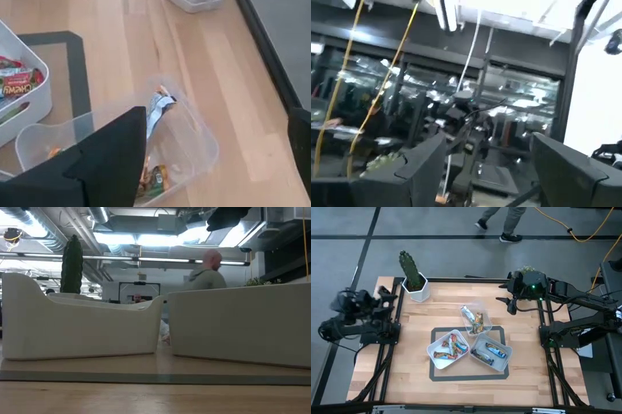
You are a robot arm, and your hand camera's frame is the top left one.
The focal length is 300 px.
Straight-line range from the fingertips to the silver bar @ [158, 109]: 28 centimetres.
